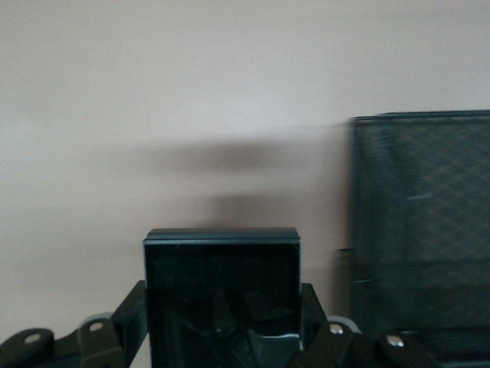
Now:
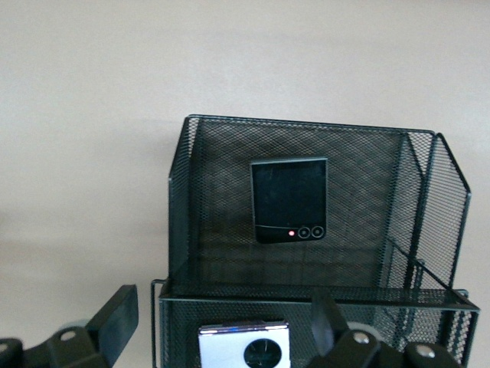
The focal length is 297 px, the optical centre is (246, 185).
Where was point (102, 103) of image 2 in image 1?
[228, 114]
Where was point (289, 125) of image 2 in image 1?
[451, 119]
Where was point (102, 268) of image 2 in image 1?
hidden
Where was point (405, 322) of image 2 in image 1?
out of view
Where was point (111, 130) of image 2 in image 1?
[240, 144]
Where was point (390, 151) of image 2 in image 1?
out of view
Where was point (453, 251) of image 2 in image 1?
out of view
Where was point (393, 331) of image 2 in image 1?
out of view
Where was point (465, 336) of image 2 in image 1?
out of view
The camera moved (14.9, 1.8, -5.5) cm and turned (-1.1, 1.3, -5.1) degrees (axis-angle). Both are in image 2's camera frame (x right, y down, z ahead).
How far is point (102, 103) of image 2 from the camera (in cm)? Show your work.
In image 1: (228, 114)
Lens distortion: small
Without the rotation = (228, 114) rotated by (1.1, -1.3, 5.1) degrees = (228, 106)
Shift in x = 228 − 102 = 126 px
Pixels from centre = 228 − 246 = -18 px
Depth = (focal length × move right − pixels from centre × move ahead) / shift = (297 × 14.9 − (-18) × (-5.5)) / 126 = (4425.3 − 99) / 126 = 4326.3 / 126 = 34.3 cm
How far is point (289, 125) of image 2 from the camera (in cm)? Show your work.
In image 1: (451, 119)
Lens distortion: small
Without the rotation = (451, 119) rotated by (1.1, -1.3, 5.1) degrees = (447, 132)
Shift in x = 447 − 289 = 158 px
Pixels from centre = 447 − 246 = 201 px
Depth = (focal length × move right − pixels from centre × move ahead) / shift = (297 × 14.9 − 201 × (-5.5)) / 158 = (4425.3 − (-1105.5)) / 158 = 5530.8 / 158 = 35.0 cm
